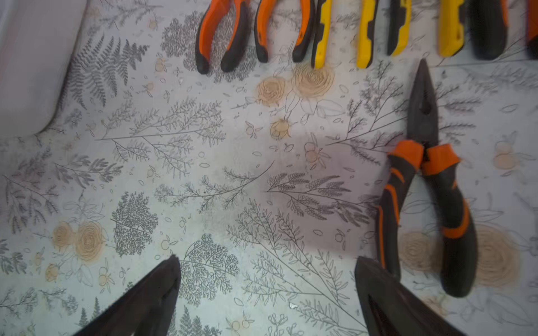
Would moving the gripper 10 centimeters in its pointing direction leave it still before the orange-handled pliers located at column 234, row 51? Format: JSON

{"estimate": true}

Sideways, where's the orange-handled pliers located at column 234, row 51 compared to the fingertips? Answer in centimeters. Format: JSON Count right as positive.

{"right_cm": -3.2}

